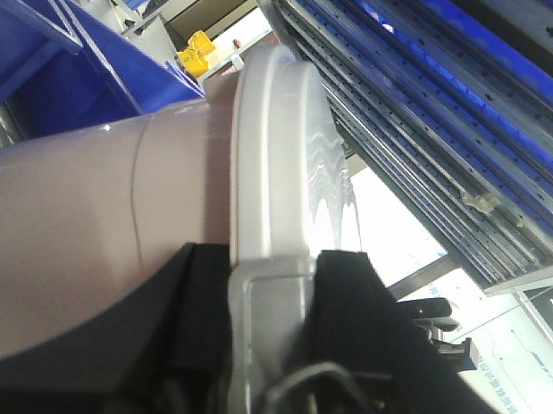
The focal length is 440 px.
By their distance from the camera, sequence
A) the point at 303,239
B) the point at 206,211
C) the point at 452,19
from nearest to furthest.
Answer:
the point at 303,239, the point at 206,211, the point at 452,19

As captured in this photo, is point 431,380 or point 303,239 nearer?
point 431,380

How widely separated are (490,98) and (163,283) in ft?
1.702

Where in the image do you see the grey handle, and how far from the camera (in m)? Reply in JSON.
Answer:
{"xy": [269, 285], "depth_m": 0.092}

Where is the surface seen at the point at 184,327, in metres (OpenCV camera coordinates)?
(-0.017, 0.022, 0.084)

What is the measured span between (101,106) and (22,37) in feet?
0.444

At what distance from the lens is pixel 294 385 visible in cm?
8.7

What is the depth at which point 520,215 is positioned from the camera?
773mm

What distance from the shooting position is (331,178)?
0.168 meters

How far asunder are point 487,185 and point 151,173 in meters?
0.768

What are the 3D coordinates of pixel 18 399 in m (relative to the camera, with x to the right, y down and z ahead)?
(-0.030, 0.022, 0.052)

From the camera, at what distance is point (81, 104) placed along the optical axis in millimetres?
635

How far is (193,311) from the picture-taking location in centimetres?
8.8

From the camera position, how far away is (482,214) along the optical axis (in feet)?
3.218

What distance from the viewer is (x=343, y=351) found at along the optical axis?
78 mm

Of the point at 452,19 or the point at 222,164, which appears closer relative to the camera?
the point at 222,164

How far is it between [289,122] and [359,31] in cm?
73.2

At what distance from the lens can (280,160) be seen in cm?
10.7

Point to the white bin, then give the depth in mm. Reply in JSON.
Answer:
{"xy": [98, 223], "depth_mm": 136}
